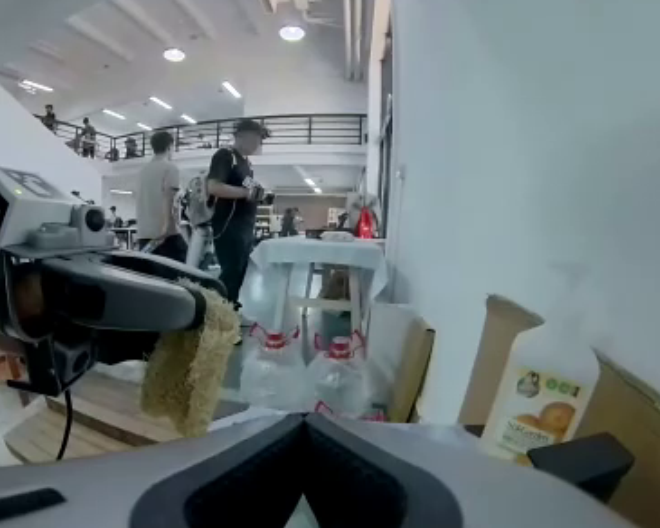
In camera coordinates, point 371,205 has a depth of 4.2 m.
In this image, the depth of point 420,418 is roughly 1.0 m.
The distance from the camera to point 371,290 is 1.3 m.
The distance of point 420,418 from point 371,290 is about 0.6 m.
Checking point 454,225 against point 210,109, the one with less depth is point 454,225.
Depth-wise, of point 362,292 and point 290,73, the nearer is point 362,292.
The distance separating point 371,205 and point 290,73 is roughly 3.4 m.
